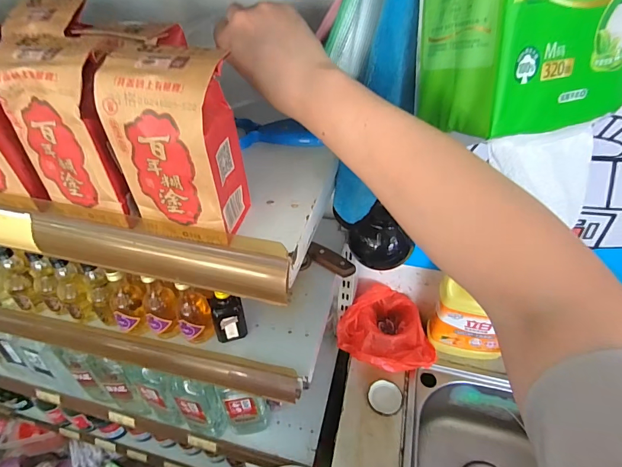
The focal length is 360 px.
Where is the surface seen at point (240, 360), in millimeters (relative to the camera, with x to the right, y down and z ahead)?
(-84, 151, 436)

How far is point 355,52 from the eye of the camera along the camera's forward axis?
34.4cm

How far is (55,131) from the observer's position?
0.759 feet

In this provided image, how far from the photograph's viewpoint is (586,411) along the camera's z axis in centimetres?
17.5

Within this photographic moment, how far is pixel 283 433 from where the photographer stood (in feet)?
2.304

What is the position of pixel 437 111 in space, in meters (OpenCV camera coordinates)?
(0.109, -0.105, 0.313)

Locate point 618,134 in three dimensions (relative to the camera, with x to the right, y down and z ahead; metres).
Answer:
(0.390, -0.126, 0.463)

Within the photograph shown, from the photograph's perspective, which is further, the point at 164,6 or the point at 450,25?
the point at 164,6

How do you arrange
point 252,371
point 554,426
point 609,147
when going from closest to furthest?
point 554,426 < point 252,371 < point 609,147

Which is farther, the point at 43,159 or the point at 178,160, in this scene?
the point at 43,159

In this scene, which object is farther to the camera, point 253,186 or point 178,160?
point 253,186

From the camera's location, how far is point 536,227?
8.67 inches

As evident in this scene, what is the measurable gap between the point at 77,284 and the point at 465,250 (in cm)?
45.6

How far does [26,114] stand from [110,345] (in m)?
0.308

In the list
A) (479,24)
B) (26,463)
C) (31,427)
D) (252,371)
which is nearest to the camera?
(479,24)

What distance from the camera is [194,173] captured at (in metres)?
0.223

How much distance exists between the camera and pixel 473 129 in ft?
0.925

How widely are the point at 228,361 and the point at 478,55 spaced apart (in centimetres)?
39.6

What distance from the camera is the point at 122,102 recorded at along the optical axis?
0.679 ft

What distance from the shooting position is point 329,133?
276 millimetres

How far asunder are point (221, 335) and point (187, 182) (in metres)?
0.267

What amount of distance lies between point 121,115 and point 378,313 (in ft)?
2.270

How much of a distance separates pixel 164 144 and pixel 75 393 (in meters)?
0.769
